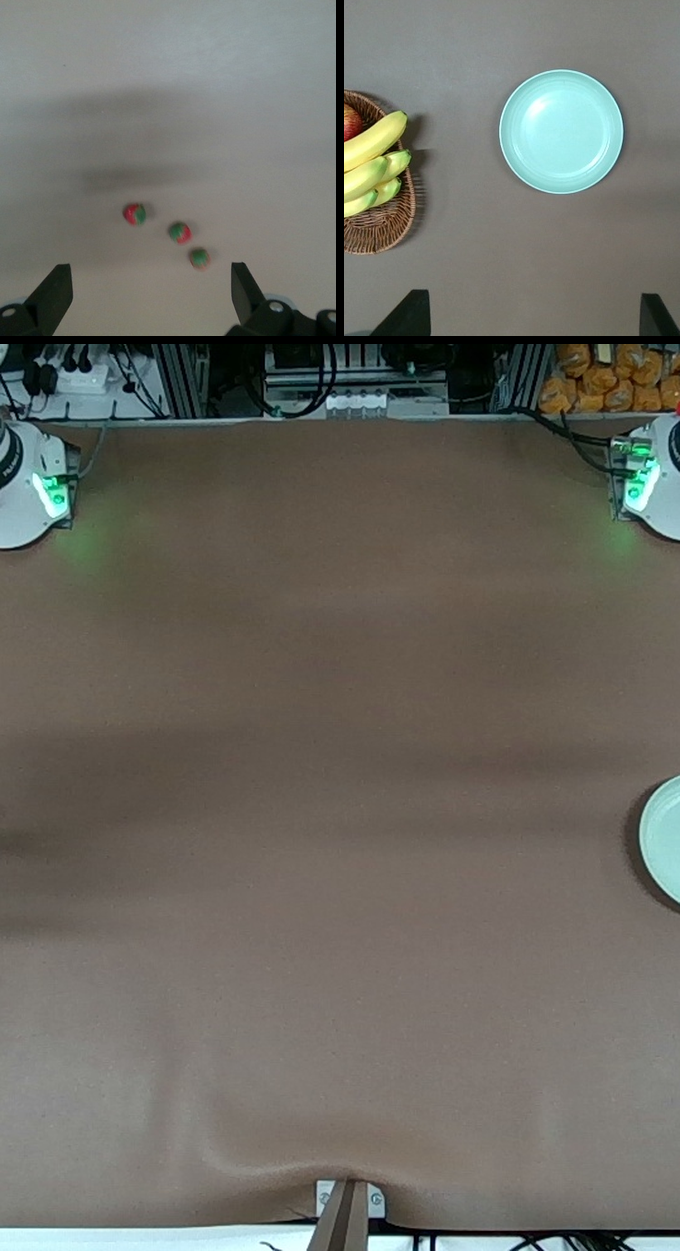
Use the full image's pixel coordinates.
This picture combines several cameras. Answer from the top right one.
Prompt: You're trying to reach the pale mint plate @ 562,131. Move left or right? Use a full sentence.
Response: In the photo, the pale mint plate @ 562,131 is found to the right of the gripper.

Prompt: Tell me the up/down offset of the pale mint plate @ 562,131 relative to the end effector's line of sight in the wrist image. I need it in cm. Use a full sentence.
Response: Measured in the wrist cam image, the pale mint plate @ 562,131's vertical distance from the end effector's aim line is 10.2 centimetres up.

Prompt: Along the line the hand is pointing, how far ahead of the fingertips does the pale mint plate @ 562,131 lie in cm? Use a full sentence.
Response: Along where the gripper points, the separation between its tips and the pale mint plate @ 562,131 is 43.8 centimetres.

